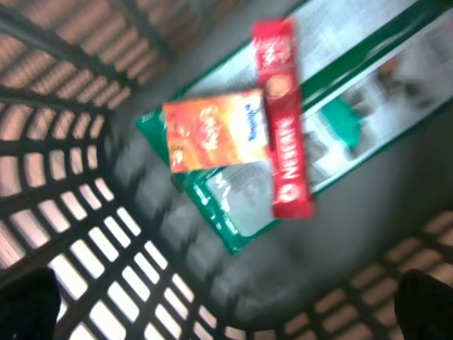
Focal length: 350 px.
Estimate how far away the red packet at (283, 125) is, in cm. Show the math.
True span ~ 15.9 cm
Opposite edges: (272, 21), (293, 218)
Apparent span = sqrt((293 - 272)**2 + (218 - 21)**2) = 198 px
Distance from the camera = focal length * true span / apparent span = 350 * 15.9 / 198 = 28.1 cm
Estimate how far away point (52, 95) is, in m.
0.179
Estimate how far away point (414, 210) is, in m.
0.301
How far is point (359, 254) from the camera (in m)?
0.308
